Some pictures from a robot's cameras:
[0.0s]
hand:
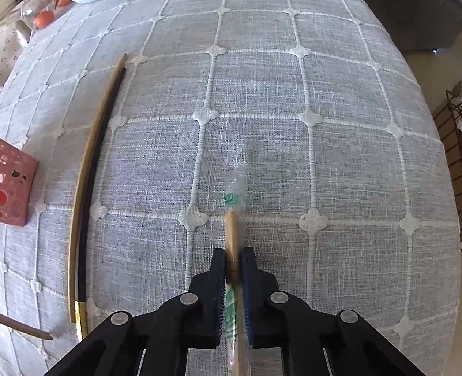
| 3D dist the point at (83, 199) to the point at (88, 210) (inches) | 0.4 |
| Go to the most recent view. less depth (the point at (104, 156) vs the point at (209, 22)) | point at (104, 156) |
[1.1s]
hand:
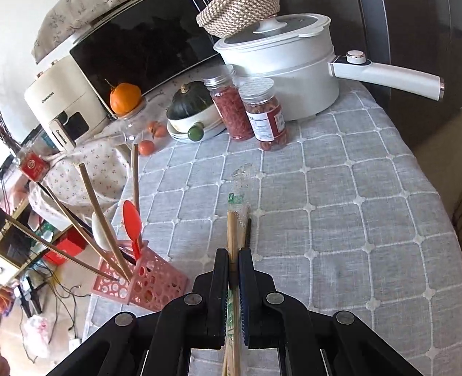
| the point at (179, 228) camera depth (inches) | 14.2 |
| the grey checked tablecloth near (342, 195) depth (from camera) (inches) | 11.3 |
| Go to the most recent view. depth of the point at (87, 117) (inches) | 22.7 |
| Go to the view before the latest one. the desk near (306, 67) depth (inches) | 6.1 |
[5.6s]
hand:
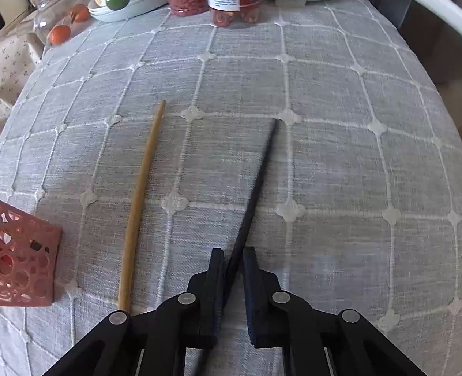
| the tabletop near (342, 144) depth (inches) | 5.6 |
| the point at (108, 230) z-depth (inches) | 5.4 |
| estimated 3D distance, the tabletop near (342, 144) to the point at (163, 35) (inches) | 8.9 |
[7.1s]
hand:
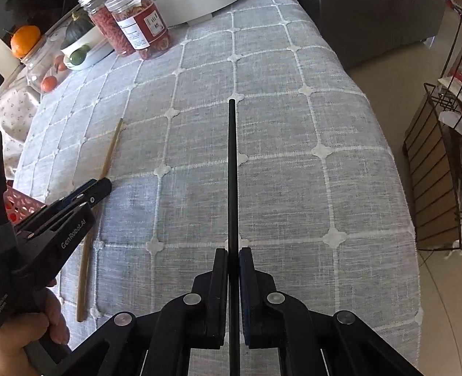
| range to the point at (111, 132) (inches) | 9.8 |
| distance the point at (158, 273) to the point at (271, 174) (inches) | 4.8 |
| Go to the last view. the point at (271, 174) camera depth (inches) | 6.9 |
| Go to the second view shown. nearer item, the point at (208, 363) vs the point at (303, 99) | point at (208, 363) |
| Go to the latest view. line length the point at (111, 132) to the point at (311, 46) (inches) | 10.3 |
